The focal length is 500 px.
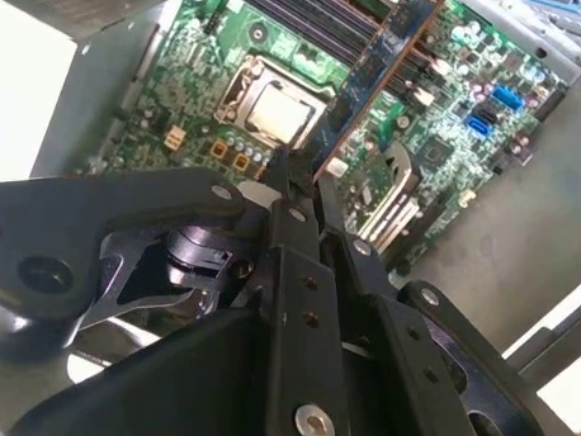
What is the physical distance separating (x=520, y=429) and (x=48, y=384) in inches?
3.09

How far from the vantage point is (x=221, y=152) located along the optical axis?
355mm

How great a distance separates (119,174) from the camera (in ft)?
0.316

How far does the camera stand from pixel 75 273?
7.1cm

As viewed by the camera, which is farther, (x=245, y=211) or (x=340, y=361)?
(x=245, y=211)

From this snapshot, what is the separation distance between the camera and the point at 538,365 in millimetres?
246

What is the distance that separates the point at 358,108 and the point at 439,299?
2.41 inches

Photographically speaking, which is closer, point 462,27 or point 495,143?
point 462,27

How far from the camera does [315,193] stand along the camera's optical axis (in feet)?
0.487

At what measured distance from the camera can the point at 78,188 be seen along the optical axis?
3.37 inches

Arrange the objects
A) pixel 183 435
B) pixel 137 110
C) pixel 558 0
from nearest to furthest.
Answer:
pixel 183 435
pixel 558 0
pixel 137 110

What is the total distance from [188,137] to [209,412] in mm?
306

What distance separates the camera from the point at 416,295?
0.119 m

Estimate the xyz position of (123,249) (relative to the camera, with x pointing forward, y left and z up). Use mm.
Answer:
(91, 30, -6)

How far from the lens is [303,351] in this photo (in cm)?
7.5

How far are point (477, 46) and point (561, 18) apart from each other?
59mm

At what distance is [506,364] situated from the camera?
0.106m

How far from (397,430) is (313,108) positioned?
28.3cm

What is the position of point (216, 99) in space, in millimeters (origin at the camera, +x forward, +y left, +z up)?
(341, 51, 81)

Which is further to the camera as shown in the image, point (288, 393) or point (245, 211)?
point (245, 211)

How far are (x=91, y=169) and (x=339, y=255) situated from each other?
0.973ft

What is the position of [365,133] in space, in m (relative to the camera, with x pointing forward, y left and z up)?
(0.351, -0.053, 0.059)

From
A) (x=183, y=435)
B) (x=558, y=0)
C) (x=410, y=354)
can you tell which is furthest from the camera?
(x=558, y=0)
